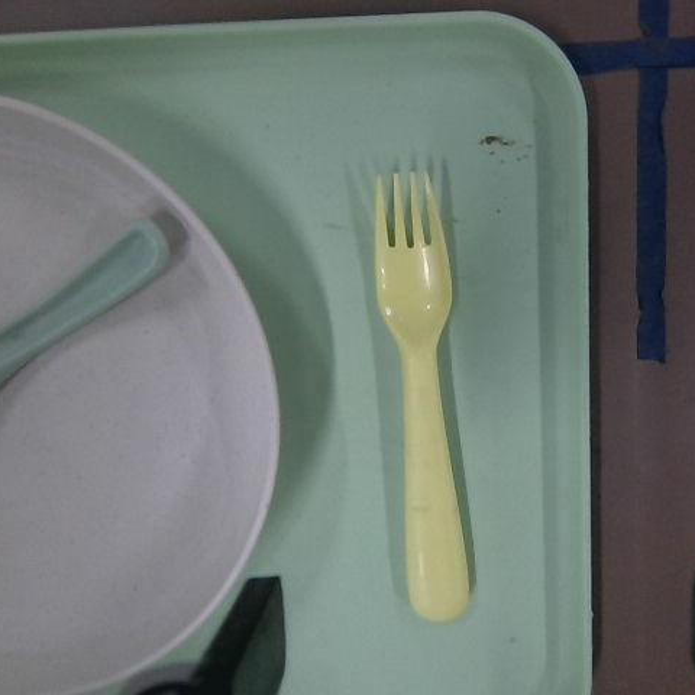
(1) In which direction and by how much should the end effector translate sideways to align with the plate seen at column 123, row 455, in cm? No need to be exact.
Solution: 12 centimeters left.
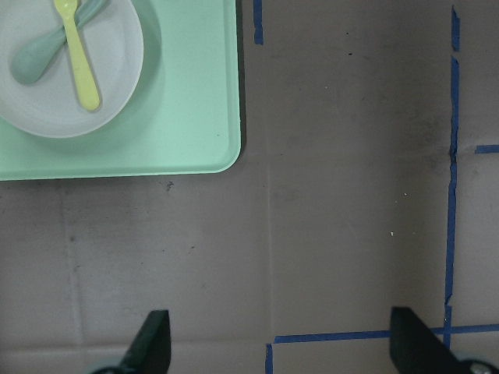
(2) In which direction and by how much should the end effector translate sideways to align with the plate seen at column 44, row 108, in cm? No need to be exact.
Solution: 26 centimeters left.
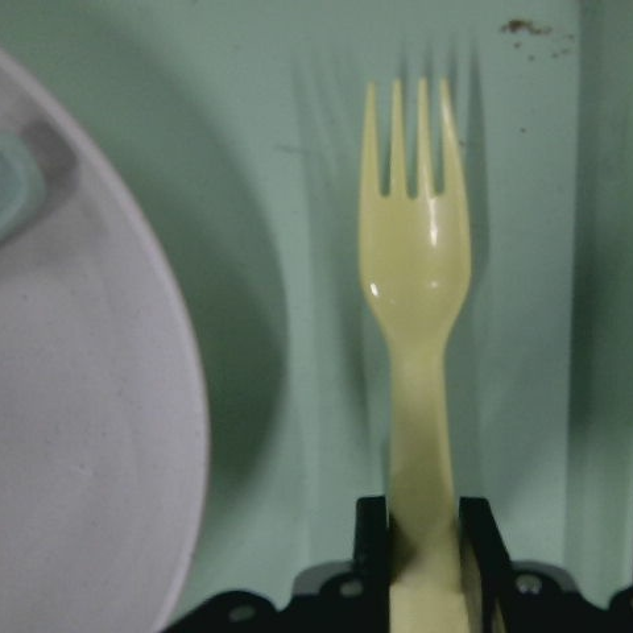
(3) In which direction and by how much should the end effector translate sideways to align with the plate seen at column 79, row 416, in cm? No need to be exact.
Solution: 9 centimeters left.
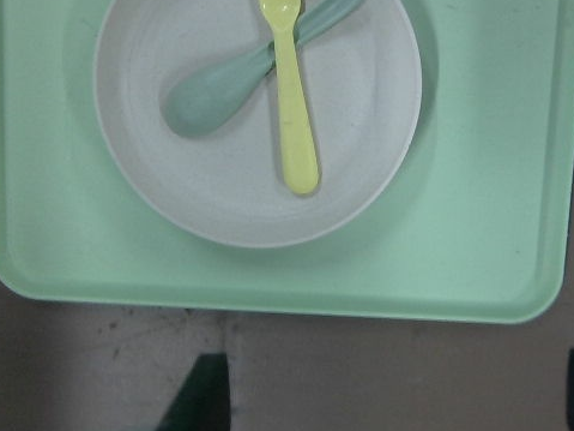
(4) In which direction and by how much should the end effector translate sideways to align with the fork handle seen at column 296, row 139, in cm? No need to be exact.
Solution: 5 centimeters left.
